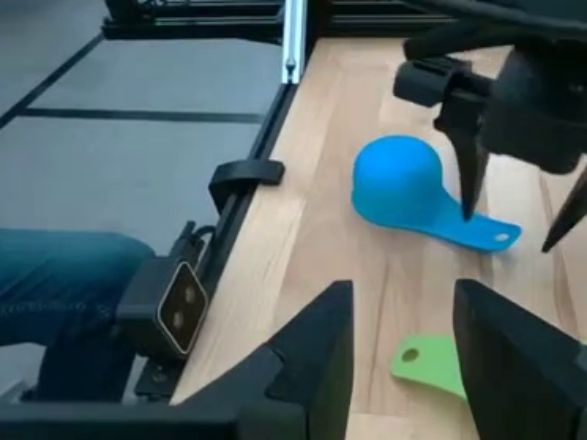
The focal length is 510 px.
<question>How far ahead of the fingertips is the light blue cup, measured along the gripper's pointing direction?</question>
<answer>0.247 m</answer>
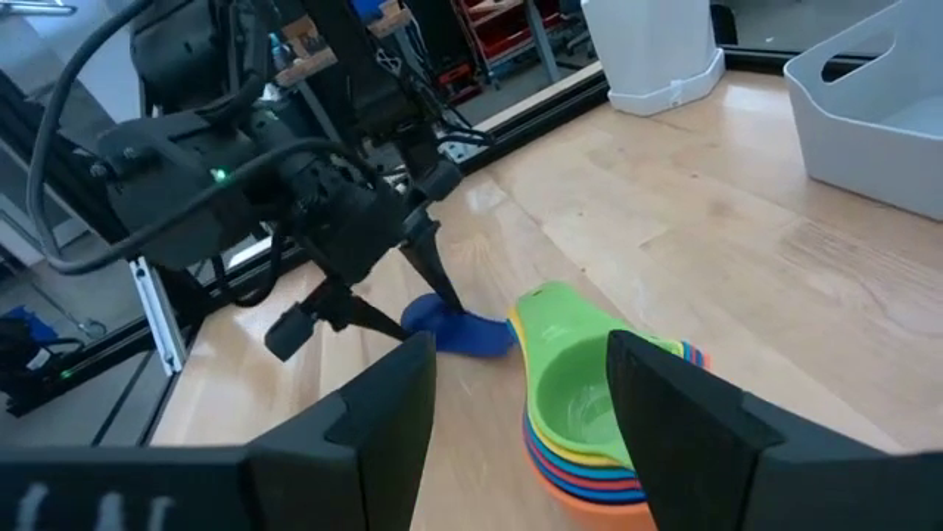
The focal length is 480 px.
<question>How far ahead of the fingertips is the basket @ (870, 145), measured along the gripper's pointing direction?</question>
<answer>0.193 m</answer>
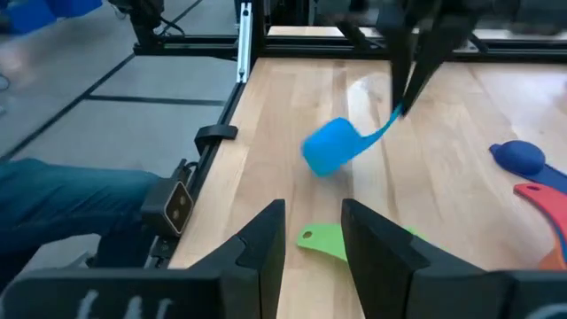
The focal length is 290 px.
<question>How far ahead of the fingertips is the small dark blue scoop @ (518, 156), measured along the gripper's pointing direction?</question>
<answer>0.231 m</answer>
